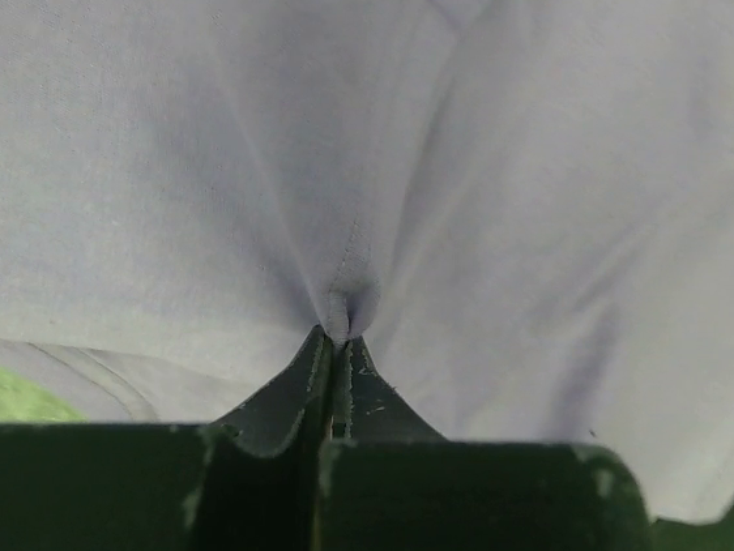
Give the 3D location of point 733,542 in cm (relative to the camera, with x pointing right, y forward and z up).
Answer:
(20.9, 29.0, -15.2)

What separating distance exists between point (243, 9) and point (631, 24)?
119 millimetres

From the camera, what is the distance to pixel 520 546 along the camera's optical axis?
2.9 centimetres

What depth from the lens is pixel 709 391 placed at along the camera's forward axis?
0.788 ft

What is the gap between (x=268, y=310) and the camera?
0.185 m

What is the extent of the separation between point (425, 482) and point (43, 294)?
0.183 meters

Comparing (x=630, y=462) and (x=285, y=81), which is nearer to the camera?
(x=285, y=81)

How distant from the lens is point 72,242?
0.556 ft

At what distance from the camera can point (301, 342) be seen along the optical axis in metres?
0.192

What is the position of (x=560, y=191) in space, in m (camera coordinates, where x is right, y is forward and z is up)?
(0.069, 0.182, 0.030)

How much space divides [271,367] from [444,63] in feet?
0.406

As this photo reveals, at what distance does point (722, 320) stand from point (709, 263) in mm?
33

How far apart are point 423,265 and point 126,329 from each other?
110 millimetres

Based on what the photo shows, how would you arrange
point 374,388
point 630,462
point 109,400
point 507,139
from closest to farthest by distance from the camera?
point 374,388 < point 507,139 < point 109,400 < point 630,462

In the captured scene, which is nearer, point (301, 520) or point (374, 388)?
point (301, 520)

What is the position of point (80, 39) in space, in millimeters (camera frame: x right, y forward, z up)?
(-81, 143, 67)

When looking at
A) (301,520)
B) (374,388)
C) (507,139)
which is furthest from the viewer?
(507,139)

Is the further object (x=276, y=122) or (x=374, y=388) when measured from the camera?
(x=276, y=122)

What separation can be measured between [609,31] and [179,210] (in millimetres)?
150

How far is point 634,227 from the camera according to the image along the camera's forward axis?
19.3 cm

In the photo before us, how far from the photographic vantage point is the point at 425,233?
186 mm

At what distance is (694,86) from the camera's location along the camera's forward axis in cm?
17.3

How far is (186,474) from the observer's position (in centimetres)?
3.2
